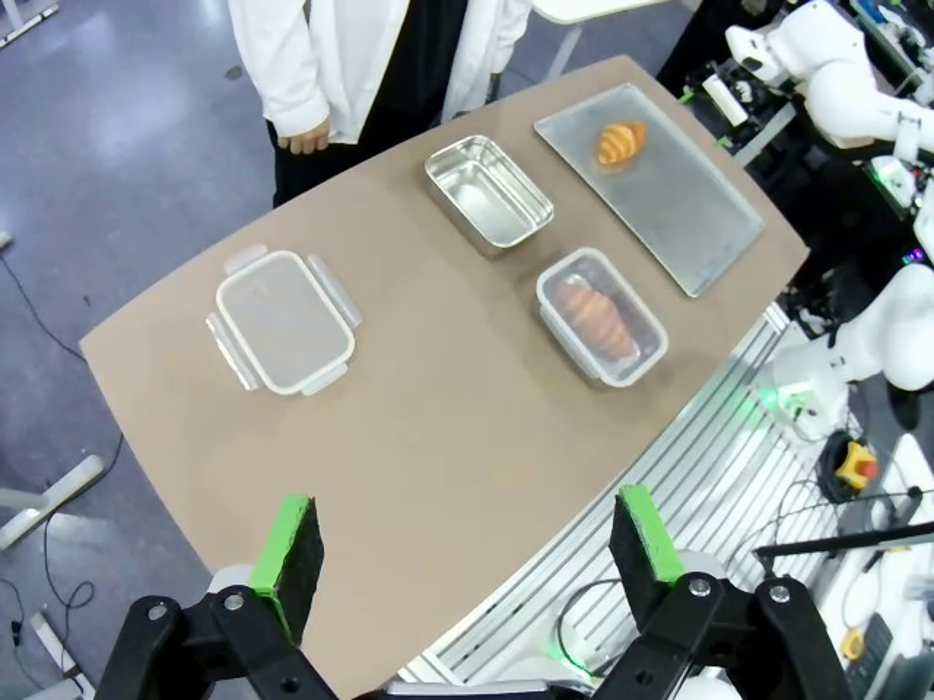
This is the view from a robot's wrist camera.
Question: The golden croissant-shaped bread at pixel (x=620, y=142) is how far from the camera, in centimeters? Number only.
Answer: 85.6

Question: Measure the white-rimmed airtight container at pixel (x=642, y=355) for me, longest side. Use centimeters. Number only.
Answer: 19.8

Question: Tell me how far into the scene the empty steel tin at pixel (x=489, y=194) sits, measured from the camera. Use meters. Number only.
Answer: 0.802

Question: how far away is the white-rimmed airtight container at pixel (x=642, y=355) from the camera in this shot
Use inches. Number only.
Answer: 29.2

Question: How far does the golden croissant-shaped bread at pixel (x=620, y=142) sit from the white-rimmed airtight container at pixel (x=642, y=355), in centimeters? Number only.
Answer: 39.4

